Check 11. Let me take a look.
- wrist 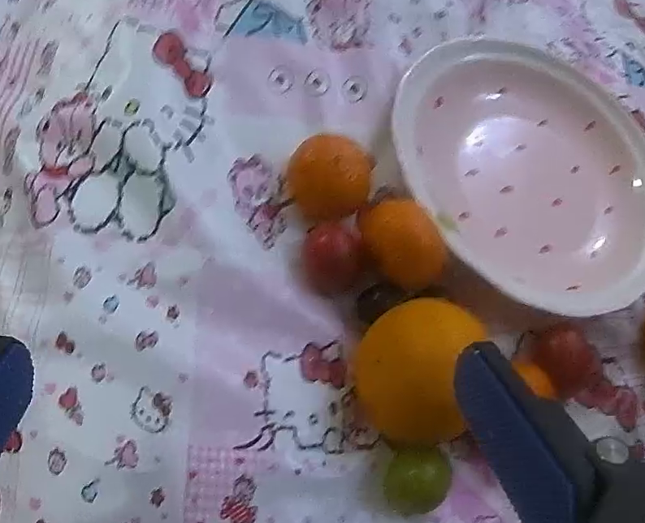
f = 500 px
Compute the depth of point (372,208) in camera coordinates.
~10.3 inches.
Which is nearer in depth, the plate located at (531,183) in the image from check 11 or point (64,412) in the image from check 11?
Point (64,412) in the image from check 11.
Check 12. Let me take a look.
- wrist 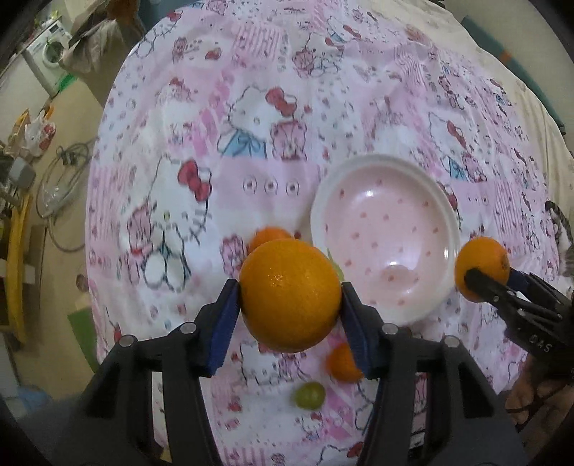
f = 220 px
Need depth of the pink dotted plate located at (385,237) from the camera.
~9.5 inches.
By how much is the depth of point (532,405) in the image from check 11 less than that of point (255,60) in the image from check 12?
7.8 inches.
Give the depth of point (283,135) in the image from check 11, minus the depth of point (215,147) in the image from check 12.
1.6 inches.
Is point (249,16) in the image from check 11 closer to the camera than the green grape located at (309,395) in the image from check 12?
No.
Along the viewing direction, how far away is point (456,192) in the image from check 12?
~10.1 inches.
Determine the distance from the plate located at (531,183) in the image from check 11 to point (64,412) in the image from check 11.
~11.3 inches.
